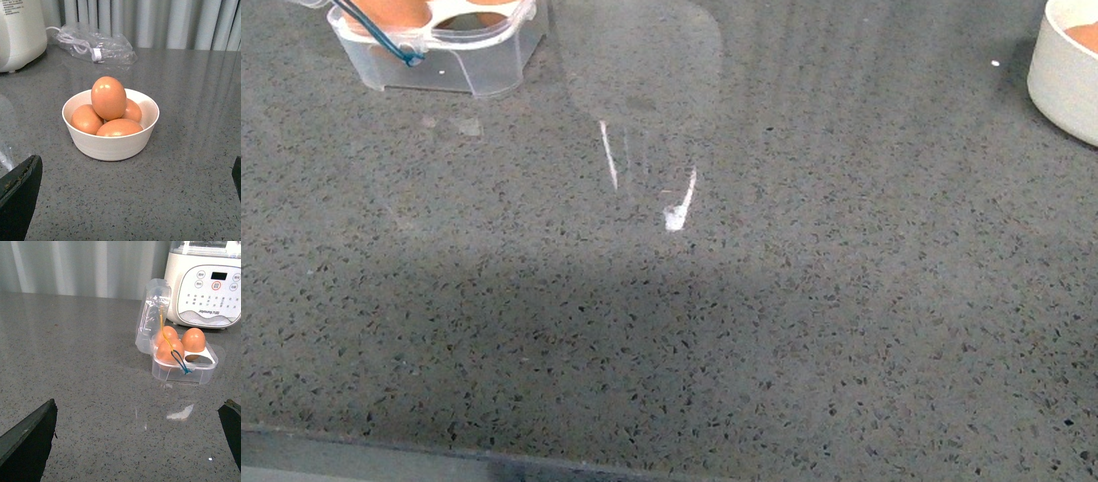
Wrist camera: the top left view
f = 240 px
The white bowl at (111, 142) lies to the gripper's left.
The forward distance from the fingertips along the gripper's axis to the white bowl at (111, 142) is 5in.
